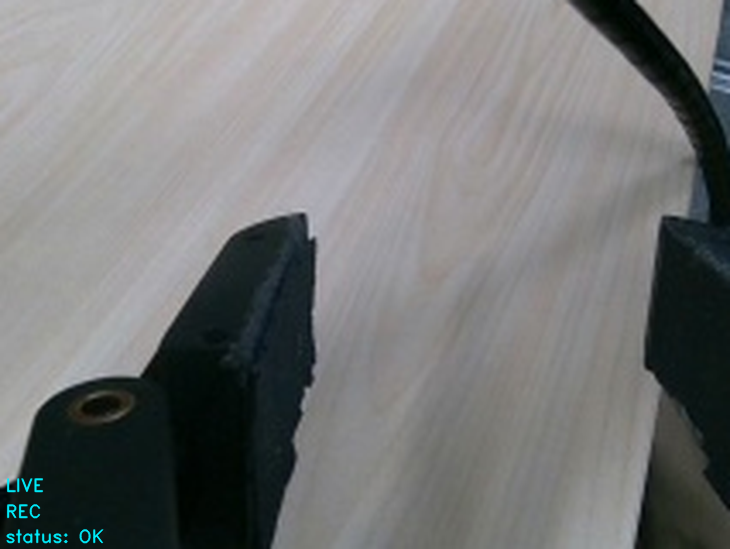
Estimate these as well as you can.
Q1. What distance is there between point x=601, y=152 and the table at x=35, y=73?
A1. 20.5 cm.

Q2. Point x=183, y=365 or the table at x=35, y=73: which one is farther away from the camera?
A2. The table at x=35, y=73.

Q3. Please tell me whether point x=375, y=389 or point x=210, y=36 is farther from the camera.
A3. Point x=210, y=36.

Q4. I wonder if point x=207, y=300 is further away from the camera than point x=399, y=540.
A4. No.

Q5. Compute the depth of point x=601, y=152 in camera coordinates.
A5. 25.2 cm.

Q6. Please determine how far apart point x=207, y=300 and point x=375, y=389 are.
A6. 11.9 cm.

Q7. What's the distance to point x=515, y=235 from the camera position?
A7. 23.0 cm.

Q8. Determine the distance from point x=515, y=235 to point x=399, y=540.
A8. 9.9 cm.

